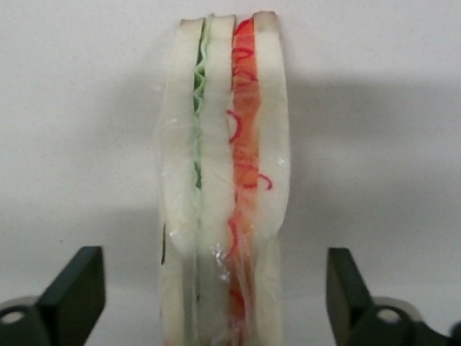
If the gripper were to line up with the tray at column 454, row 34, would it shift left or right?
Right, I think.
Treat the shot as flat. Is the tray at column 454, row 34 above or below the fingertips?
In the shot, the tray at column 454, row 34 is above the fingertips.
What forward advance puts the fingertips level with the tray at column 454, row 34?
76 mm.
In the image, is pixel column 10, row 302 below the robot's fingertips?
Yes.
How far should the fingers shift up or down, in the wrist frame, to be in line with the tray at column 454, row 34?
Should be 80 mm up.
